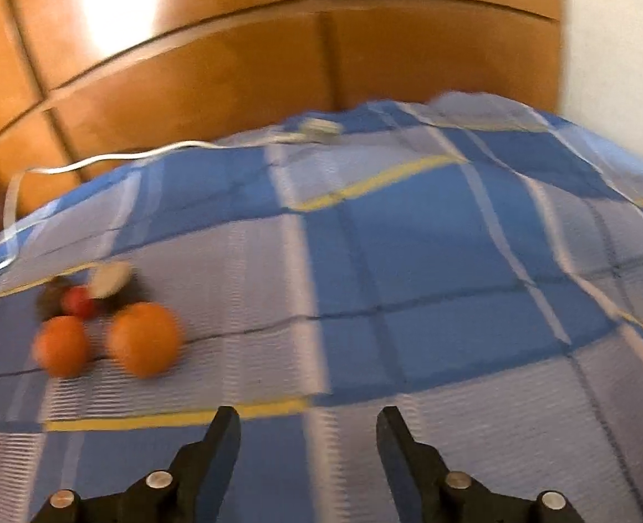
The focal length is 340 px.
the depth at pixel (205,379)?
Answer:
15.0 centimetres
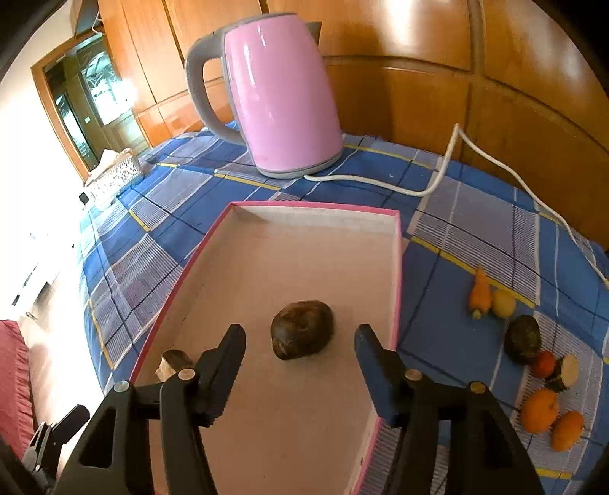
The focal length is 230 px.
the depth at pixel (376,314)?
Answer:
17.0 centimetres
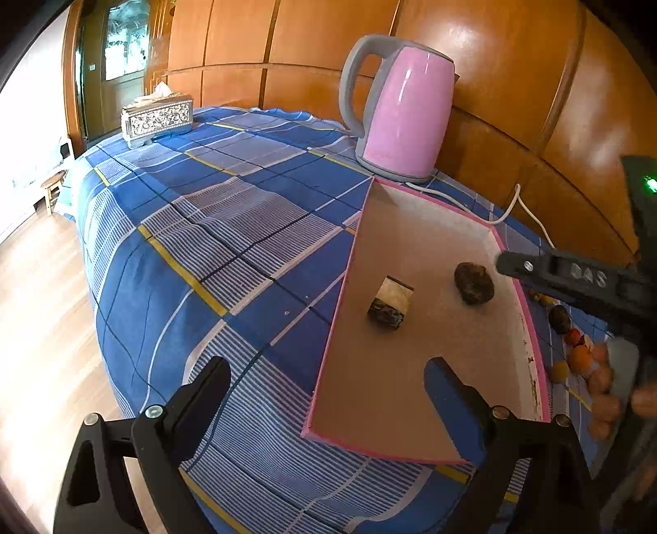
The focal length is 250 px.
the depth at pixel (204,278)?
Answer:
18.1 centimetres
